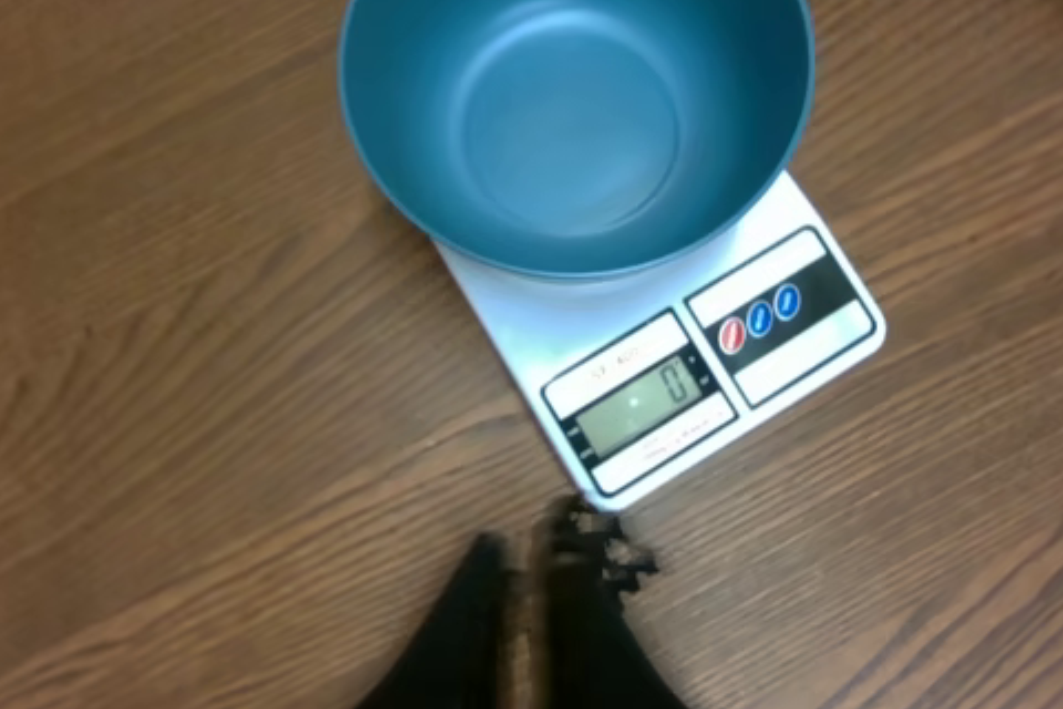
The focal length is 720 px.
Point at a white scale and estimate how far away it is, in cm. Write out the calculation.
Pixel: (656, 357)
Endpoints: (520, 386), (814, 209)
Size in pixels = sqrt((814 - 520)^2 + (386 - 209)^2) = 343 px
Real size ≈ 15.2 cm
Distance from the camera = focal length * real size / size in pixels = 720 * 15.2 / 343 = 31.9 cm
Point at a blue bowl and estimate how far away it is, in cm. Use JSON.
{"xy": [579, 65], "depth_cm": 31.9}
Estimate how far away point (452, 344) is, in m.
0.335
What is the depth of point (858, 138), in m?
0.349
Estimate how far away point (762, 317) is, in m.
0.312
